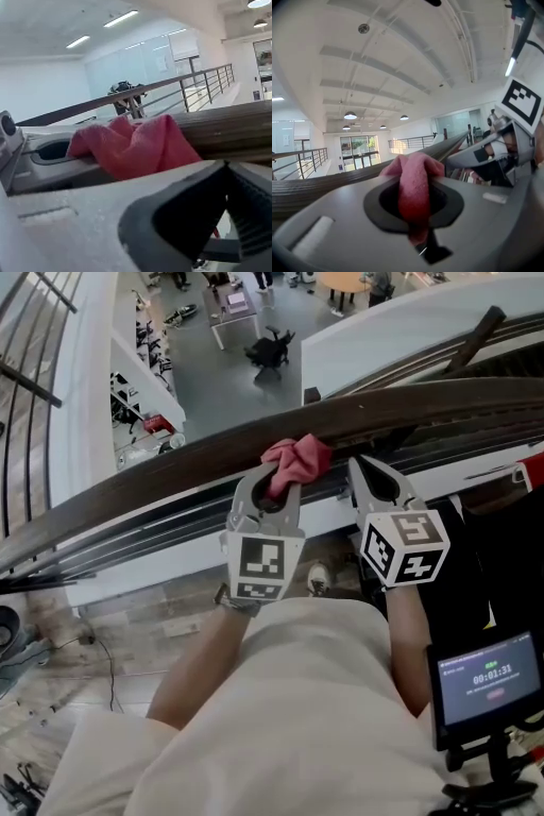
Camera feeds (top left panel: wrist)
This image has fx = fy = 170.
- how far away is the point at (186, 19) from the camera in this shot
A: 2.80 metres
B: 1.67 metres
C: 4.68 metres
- A
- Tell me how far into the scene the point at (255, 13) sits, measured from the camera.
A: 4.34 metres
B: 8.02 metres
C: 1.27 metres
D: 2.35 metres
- A
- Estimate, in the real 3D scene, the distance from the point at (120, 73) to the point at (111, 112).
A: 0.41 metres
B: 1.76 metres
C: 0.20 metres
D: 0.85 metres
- B
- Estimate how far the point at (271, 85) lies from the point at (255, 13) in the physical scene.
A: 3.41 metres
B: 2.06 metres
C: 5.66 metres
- A
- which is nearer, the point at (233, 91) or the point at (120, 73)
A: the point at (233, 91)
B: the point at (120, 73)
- A
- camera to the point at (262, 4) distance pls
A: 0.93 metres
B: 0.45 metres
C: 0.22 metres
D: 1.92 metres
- D
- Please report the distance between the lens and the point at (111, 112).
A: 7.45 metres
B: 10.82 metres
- A
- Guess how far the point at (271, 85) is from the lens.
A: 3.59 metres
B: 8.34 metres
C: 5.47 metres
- C
